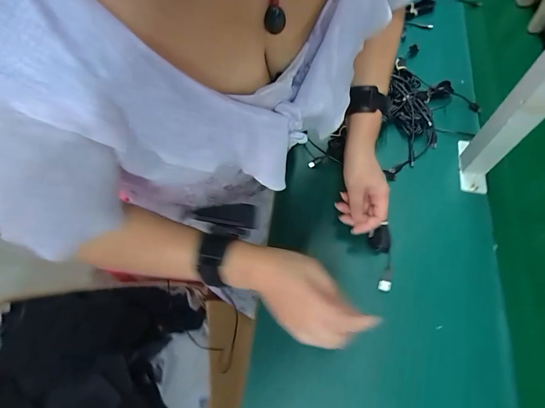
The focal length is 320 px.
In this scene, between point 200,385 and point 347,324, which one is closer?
point 347,324

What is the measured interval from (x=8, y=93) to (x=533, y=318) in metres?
0.670

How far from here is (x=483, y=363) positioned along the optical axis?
1.440ft

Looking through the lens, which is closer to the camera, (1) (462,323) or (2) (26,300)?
(1) (462,323)

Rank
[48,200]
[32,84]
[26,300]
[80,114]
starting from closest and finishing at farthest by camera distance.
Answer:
[32,84] < [80,114] < [48,200] < [26,300]

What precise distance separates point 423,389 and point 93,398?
2.400 feet

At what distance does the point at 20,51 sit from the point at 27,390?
39.71 inches

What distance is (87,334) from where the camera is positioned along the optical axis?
0.921 meters

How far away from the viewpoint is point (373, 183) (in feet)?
1.395

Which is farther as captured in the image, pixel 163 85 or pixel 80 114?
pixel 163 85

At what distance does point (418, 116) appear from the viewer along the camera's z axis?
0.567 m

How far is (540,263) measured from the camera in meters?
0.516

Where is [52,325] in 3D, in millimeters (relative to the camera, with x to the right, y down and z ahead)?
(-603, 333, 902)

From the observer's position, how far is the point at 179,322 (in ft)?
2.856

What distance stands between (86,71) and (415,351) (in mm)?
552

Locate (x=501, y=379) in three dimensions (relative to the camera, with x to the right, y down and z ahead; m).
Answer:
(0.301, 0.231, 0.416)

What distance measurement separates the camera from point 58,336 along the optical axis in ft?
2.934

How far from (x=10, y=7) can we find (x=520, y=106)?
0.489 meters

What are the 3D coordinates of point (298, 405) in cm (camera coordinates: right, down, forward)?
(3.9, 29.6, 47.4)

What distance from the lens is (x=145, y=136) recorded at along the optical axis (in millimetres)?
223

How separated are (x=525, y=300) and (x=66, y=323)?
3.531ft

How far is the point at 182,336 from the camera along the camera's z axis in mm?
858

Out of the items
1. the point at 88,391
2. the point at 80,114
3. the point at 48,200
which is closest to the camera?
the point at 80,114
